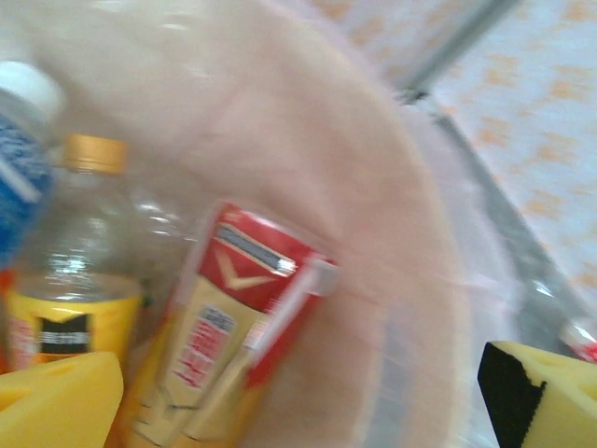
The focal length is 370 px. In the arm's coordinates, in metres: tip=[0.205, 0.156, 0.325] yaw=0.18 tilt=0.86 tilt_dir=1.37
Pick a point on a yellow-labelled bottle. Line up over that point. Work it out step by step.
Yellow-labelled bottle: at (73, 302)
Where the gripper would land: (232, 357)
Gap right in the picture ≈ -0.070 m
Gap up in the picture ≈ 0.024 m
Picture right, in the arm's axes = (cos(yaw), sin(yaw)) = (cos(0.18), sin(0.18)) = (0.984, 0.179)
Picture up, in the arm's axes = (-sin(yaw), cos(yaw)) = (-0.179, 0.984)
Move = gap right * picture right + gap up * picture up = -0.070 * (0.984, 0.179) + 0.024 * (-0.179, 0.984) = (-0.073, 0.011) m
Goal = tip + move = (0.205, 0.156) + (-0.073, 0.011) = (0.132, 0.167) m
Length of the move = sqrt((-0.073)^2 + 0.011^2) = 0.074 m
Lined up already (within 0.02 m)? 0.074 >= 0.02, so no
